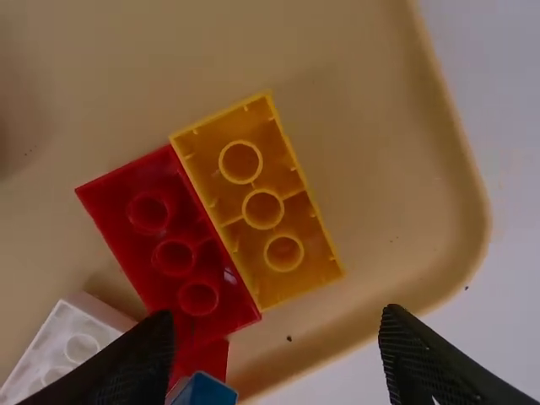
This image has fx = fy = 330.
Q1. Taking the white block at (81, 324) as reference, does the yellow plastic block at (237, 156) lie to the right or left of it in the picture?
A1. Right

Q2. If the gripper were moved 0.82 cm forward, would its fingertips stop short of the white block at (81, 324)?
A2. Yes

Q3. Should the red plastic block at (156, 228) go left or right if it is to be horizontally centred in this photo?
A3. Right

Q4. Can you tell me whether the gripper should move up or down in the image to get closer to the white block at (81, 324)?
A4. Down

